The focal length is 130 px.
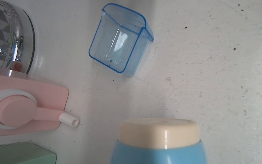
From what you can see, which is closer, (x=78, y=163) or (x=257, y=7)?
(x=257, y=7)

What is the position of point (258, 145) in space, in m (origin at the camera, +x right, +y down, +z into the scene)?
(0.117, 0.054, 0.103)

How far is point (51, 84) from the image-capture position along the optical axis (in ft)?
0.560

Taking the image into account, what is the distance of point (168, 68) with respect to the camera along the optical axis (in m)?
0.147

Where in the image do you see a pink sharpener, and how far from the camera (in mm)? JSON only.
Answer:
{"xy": [8, 97], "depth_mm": 132}

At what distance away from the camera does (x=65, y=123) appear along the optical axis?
0.634 feet

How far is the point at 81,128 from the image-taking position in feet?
0.595

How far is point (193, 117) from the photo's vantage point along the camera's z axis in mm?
129

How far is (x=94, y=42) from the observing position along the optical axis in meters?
0.194

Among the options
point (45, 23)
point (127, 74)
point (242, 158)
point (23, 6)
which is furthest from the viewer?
point (23, 6)

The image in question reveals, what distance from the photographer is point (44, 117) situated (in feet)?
0.522

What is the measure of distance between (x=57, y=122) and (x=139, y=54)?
0.458 ft

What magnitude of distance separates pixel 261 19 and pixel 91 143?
0.227 m

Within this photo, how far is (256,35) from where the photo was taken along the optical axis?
11.8cm

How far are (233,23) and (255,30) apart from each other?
2.0 centimetres

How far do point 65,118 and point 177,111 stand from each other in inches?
5.38

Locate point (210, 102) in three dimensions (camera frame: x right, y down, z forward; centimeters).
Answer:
(8.1, 2.0, 12.5)

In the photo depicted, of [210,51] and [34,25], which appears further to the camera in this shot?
[34,25]
